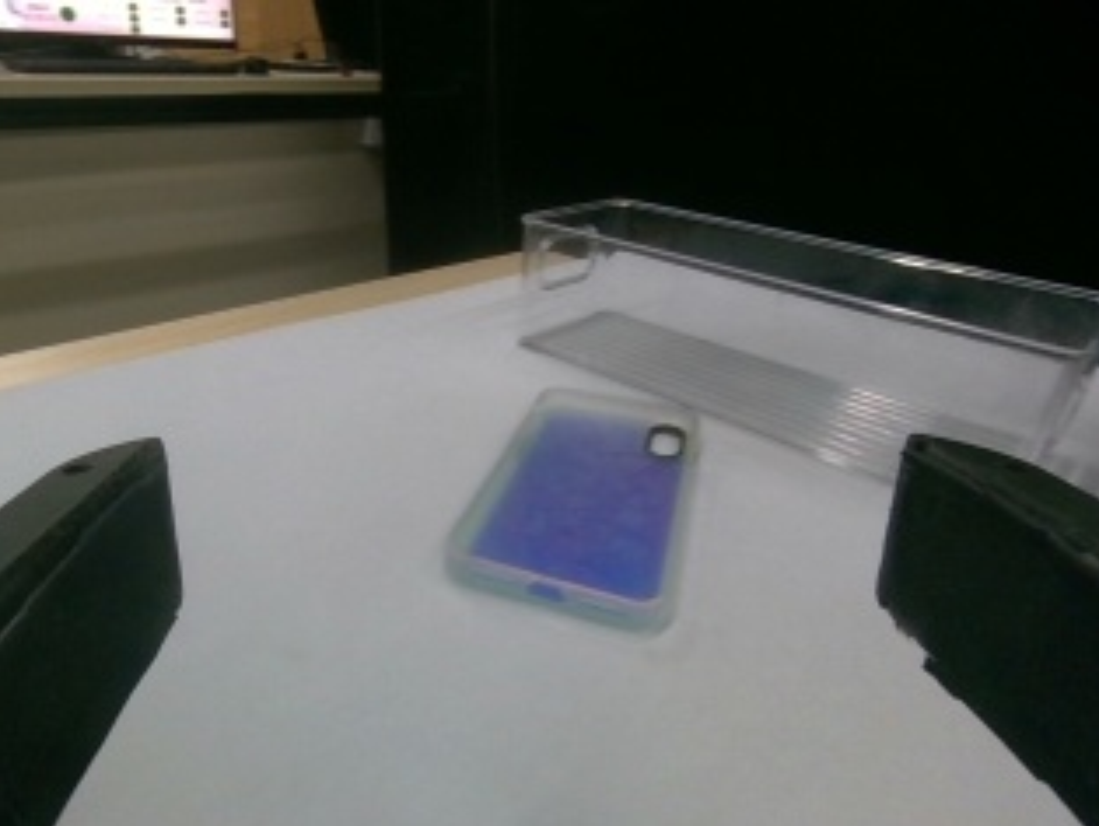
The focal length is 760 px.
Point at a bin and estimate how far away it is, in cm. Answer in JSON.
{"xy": [827, 330], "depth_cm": 32.3}
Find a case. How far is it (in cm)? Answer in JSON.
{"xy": [582, 509], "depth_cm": 28.8}
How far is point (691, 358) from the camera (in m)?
0.371
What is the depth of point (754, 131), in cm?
101.1
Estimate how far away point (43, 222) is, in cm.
134.7
